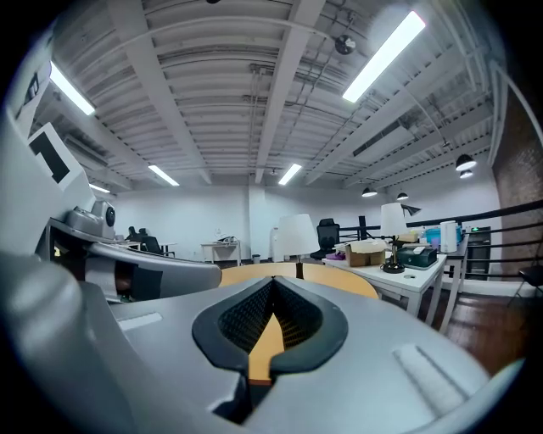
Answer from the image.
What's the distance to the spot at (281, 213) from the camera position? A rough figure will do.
4.5 m

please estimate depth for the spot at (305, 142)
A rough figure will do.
2.7 m

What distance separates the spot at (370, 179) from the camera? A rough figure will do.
4.6 m

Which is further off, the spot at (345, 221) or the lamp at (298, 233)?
The spot at (345, 221)

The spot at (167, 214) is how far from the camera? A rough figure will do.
3.6 m

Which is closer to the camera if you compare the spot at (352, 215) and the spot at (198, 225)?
The spot at (198, 225)

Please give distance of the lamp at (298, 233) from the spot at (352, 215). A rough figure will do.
5.5 m

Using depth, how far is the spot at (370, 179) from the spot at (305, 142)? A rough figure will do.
3.8 m

